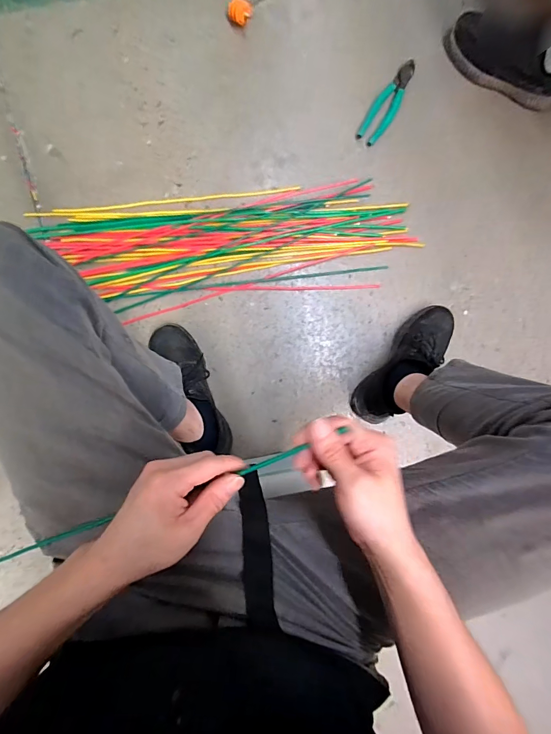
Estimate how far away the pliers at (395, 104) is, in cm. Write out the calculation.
Opposite edges: (411, 59), (361, 139)
True size parallel to the image plane ≈ 20.4 cm
Apparent size = sqrt((411 - 361)^2 + (139 - 59)^2) = 94 px
Focal length ≈ 370 px
Distance from the camera = focal length * true size / apparent size = 370 * 20.4 / 94 = 80.3 cm
